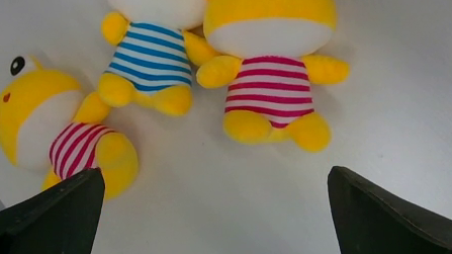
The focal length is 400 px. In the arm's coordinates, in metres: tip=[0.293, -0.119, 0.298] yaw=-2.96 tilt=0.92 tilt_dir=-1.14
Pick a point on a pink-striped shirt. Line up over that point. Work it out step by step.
Pink-striped shirt: pixel (270, 90)
Spot straight below the gripper: (297, 147)
Offset right in the image ≈ -0.016 m
Offset up in the image ≈ 0.054 m
Image right, in the arm's axes = (cos(yaw), sin(yaw)) = (cos(-2.96), sin(-2.96)) = (-0.984, -0.181)
Image up, in the arm's axes = (-sin(yaw), cos(yaw)) = (0.181, -0.984)
Move = offset right × image right + offset up × image up = -0.016 × (-0.984, -0.181) + 0.054 × (0.181, -0.984) = (0.026, -0.050) m
Target = tip + move = (0.293, -0.119) + (0.026, -0.050) = (0.319, -0.169) m
Distance to move = √(0.026² + (-0.050)²) = 0.056 m
Lined up already (within 0.02 m)? 0.056 ≥ 0.02, so no
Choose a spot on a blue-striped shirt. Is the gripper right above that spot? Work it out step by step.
Blue-striped shirt: pixel (151, 35)
Spot straight below the gripper: (297, 147)
Offset right in the image ≈ -0.133 m
Offset up in the image ≈ 0.111 m
Image right, in the arm's axes = (cos(yaw), sin(yaw)) = (cos(-2.96), sin(-2.96)) = (-0.984, -0.181)
Image up, in the arm's axes = (-sin(yaw), cos(yaw)) = (0.181, -0.984)
Move = offset right × image right + offset up × image up = -0.133 × (-0.984, -0.181) + 0.111 × (0.181, -0.984) = (0.151, -0.085) m
Target = tip + move = (0.293, -0.119) + (0.151, -0.085) = (0.444, -0.204) m
Distance to move = √(0.151² + (-0.085)²) = 0.173 m
Lined up (within 0.02 m)? 0.173 ≥ 0.02, so no
